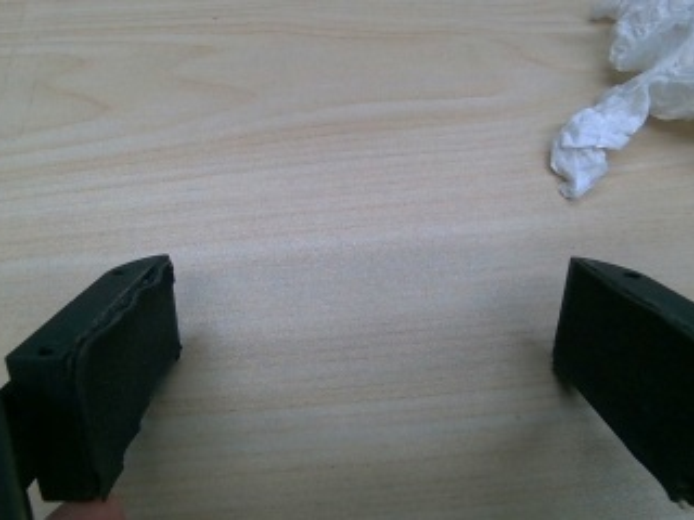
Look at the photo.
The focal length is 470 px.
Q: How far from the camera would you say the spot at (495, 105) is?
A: 13.7 centimetres
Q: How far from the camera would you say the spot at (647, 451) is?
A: 7.1 centimetres
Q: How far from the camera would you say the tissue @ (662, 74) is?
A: 12.9 centimetres
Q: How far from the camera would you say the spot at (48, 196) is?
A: 11.7 centimetres
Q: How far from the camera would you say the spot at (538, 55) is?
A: 14.8 centimetres
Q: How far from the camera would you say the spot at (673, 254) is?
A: 11.6 centimetres
